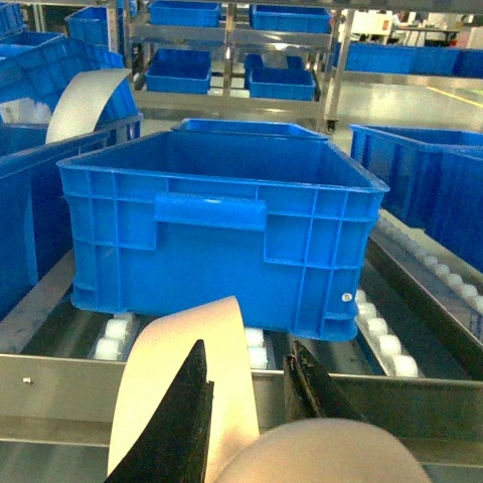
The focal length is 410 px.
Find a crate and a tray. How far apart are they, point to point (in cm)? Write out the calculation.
Crate: pixel (218, 226), depth ~ 38.6 cm
Tray: pixel (218, 264), depth ~ 40.4 cm
Gap in the image plane ~ 3.6 cm
Depth gap = 40.4 - 38.6 = 1.8 cm
Straight-line distance = sqrt(gap in the image plane**2 + depth gap**2) = sqrt(3.6**2 + 1.8**2) = 4.0 cm
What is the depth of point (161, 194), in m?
0.370
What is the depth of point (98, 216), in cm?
39.8
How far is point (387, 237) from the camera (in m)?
0.665
